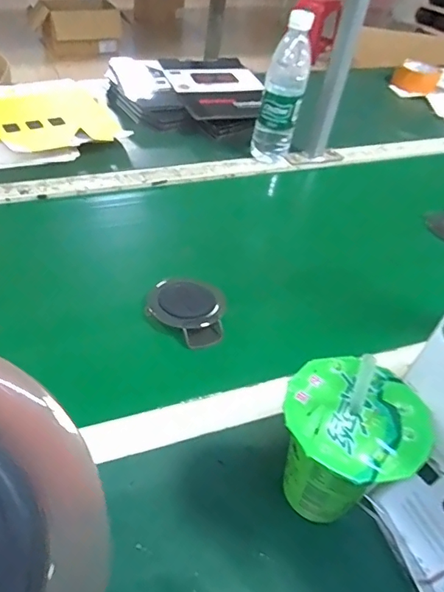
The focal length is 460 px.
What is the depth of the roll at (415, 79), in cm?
113.6
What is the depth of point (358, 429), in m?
0.28
